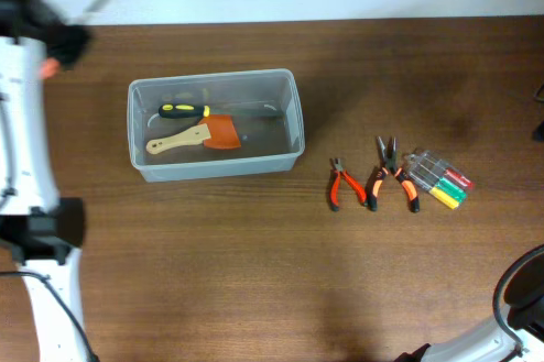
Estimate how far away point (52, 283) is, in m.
0.609
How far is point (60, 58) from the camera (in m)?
0.673
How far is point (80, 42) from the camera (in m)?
0.670
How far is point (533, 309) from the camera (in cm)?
49.7
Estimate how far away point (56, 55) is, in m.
0.672
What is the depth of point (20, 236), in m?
0.581
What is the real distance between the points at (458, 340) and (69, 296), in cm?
49.9
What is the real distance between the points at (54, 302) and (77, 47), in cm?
33.1
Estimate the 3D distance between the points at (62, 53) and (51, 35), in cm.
6.5
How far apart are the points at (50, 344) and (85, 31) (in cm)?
41.1
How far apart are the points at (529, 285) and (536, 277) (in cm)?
1.1
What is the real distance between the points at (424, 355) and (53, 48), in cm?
65.4
